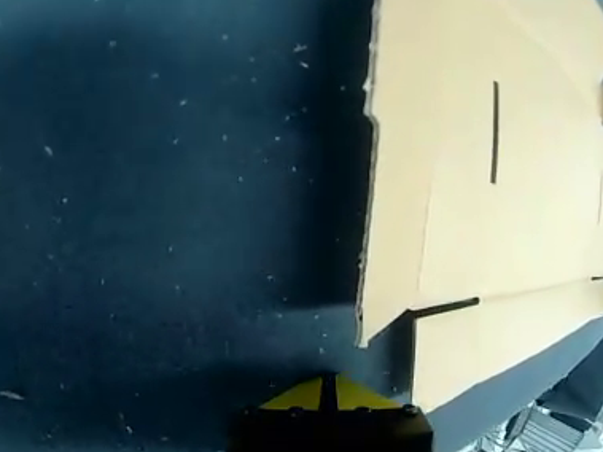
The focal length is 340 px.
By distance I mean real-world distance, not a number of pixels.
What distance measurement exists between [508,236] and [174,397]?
14.3cm

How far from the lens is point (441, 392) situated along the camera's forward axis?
0.10 metres

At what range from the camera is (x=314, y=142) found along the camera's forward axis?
83mm

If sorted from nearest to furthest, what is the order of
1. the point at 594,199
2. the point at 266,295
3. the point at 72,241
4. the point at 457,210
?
1. the point at 72,241
2. the point at 266,295
3. the point at 457,210
4. the point at 594,199

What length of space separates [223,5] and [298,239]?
0.206 ft

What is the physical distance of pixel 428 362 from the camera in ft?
0.34

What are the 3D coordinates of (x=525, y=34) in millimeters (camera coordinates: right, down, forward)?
(113, -105, 125)

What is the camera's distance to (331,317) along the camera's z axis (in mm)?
92

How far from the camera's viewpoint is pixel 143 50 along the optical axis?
0.202ft

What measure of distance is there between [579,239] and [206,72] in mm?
253

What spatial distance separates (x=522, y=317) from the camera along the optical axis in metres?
0.14

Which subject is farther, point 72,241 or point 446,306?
point 446,306

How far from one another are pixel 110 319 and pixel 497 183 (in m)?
0.14

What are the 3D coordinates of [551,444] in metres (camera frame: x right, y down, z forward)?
(1.303, 1.126, 1.102)

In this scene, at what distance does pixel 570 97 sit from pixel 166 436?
0.27 metres

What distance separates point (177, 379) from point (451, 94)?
12.1 centimetres

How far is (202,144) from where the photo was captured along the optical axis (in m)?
0.07

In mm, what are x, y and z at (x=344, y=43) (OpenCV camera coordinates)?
(11, -51, 83)

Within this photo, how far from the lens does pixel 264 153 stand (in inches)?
3.06

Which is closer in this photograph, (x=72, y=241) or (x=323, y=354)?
(x=72, y=241)

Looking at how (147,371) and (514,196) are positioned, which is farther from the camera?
(514,196)

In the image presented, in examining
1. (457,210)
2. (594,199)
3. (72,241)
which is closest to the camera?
(72,241)

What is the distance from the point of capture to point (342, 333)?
9.5cm
